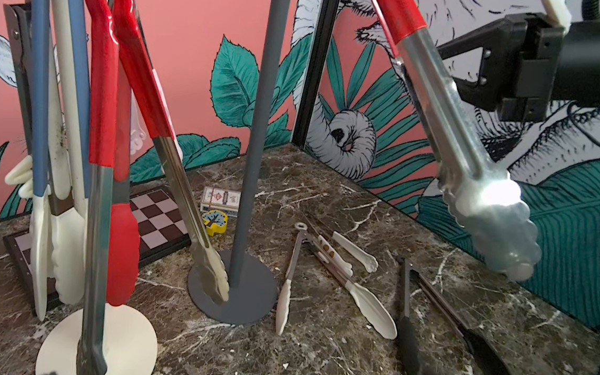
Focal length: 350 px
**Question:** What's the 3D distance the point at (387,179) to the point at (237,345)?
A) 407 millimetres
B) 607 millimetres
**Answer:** B

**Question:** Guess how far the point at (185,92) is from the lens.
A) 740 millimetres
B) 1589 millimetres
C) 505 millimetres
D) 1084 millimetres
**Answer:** A

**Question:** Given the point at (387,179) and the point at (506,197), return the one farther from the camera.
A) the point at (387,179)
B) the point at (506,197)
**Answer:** A

